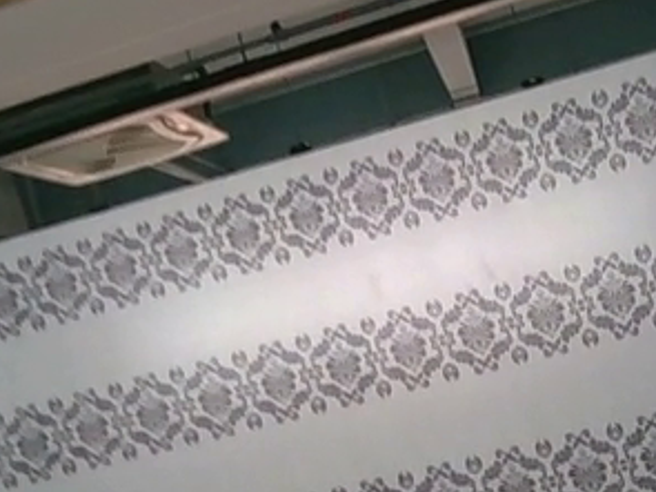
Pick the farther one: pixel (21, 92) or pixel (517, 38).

pixel (517, 38)

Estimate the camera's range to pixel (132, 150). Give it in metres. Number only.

4.06

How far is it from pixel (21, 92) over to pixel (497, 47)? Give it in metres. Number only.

2.05

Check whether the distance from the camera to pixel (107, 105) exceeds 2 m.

yep

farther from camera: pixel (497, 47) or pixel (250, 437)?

pixel (497, 47)

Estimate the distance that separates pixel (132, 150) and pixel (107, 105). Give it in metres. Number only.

0.55

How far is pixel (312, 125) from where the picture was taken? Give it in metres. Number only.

4.19

